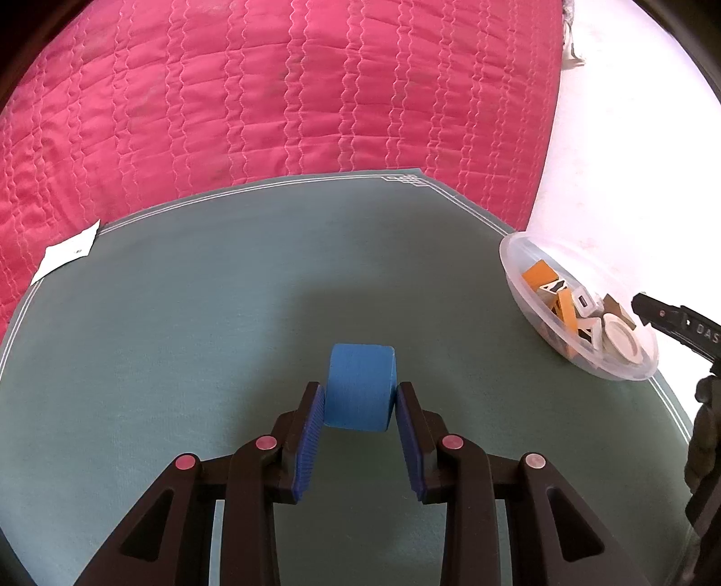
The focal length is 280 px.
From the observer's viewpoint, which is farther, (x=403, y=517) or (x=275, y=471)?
(x=403, y=517)

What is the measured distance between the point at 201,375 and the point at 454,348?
17.7 cm

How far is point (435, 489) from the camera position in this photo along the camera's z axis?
2.35 inches

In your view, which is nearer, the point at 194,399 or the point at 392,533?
the point at 392,533

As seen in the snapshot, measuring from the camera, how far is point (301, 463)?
0.233 ft

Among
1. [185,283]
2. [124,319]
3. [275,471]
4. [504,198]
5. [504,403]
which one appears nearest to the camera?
[275,471]

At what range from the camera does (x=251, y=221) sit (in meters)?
0.32

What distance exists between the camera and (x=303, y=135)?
42.8 centimetres

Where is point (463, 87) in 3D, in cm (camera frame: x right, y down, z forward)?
(22.0, -45.7, 45.9)

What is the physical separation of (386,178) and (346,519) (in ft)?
1.67

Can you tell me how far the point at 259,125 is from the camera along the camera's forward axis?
1.265 feet

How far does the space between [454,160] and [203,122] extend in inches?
20.53

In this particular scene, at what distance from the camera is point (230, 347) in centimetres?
17.6

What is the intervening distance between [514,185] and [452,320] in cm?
69.2

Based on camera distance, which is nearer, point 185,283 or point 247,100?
point 185,283

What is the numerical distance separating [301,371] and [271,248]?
6.06 inches

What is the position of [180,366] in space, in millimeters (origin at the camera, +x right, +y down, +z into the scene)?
(-124, 48, 158)

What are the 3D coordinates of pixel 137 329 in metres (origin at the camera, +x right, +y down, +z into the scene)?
(-0.186, 0.025, 0.176)

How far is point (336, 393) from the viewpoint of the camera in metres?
0.12

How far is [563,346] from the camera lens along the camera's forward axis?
17.9 cm

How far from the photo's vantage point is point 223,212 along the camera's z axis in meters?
0.34

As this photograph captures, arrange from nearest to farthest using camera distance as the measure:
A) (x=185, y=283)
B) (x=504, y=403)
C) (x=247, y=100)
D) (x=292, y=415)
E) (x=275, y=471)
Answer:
(x=275, y=471) → (x=292, y=415) → (x=504, y=403) → (x=185, y=283) → (x=247, y=100)

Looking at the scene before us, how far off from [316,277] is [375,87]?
411mm
